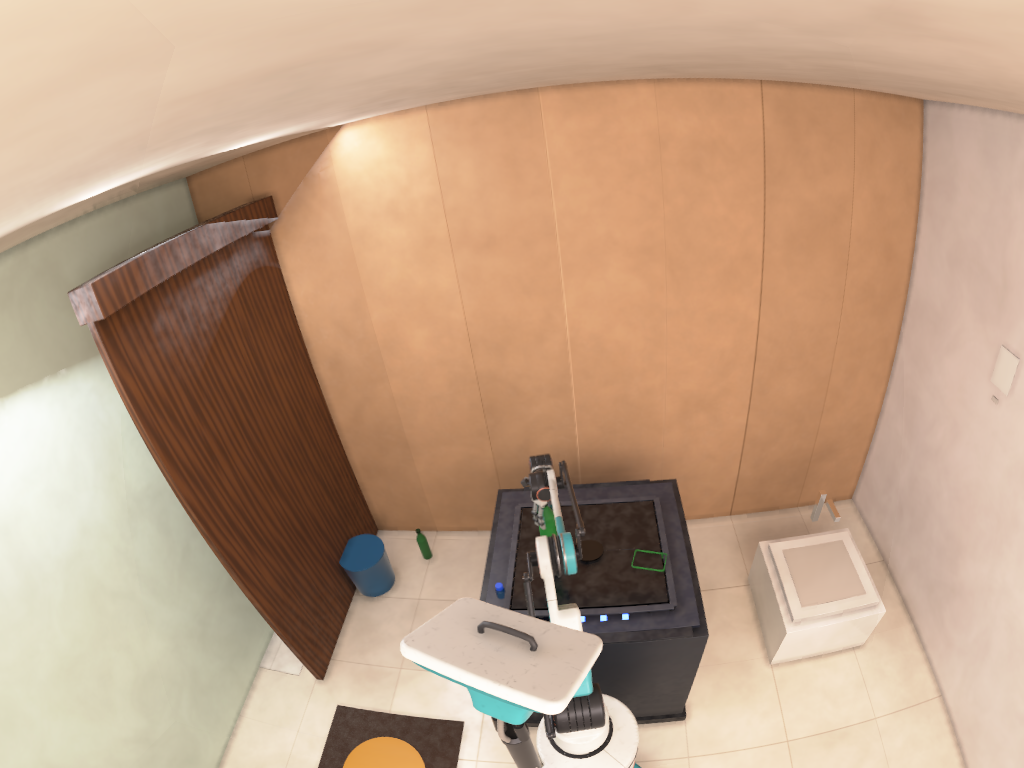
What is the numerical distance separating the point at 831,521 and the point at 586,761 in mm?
2578

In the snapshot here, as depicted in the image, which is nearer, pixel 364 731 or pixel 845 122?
pixel 845 122

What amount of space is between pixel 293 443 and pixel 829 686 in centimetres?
309.8

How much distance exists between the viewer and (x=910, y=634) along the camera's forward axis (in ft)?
6.293

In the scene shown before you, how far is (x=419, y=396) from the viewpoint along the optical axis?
2753mm

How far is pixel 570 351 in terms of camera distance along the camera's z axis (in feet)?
8.272

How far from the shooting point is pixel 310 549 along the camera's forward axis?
2.488m

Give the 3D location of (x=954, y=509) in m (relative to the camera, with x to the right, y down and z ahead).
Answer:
(2.205, 0.625, 1.738)

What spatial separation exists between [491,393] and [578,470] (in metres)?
0.724

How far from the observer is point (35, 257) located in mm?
1275

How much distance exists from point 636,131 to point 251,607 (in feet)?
10.679

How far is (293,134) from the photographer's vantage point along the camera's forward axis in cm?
173.9

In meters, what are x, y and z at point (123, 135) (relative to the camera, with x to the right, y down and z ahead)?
(-0.525, -0.336, 0.470)

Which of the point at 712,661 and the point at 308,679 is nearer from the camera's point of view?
the point at 712,661

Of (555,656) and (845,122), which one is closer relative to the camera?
(555,656)

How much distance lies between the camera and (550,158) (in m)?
2.033

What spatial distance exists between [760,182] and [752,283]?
504mm

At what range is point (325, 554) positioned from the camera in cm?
263.7

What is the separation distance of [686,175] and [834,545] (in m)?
2.056

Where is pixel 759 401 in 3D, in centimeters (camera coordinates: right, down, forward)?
(138.8, 9.8, 256.3)

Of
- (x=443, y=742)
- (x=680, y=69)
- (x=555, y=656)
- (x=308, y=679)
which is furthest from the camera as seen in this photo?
(x=308, y=679)

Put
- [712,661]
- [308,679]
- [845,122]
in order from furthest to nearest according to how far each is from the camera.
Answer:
[308,679] → [712,661] → [845,122]

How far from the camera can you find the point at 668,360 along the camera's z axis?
249.2 cm
